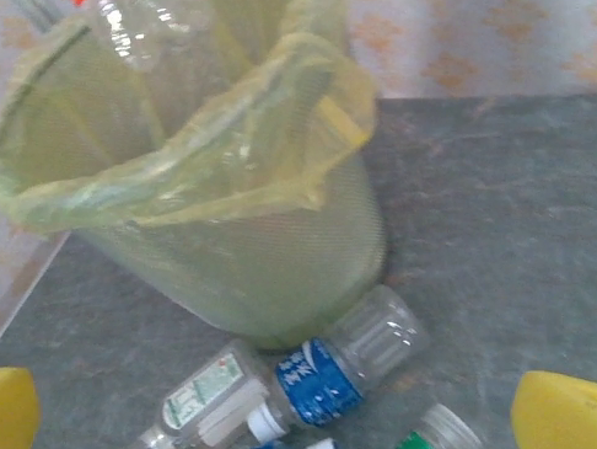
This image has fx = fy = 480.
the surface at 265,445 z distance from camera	37.0 centimeters
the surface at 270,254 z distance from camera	33.1 centimeters
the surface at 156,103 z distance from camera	46.1 centimeters
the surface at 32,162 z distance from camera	34.0 centimeters
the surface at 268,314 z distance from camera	39.4 centimeters
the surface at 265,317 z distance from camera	39.9 centimeters
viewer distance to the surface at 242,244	31.3 centimeters
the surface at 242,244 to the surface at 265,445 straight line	16.7 centimeters
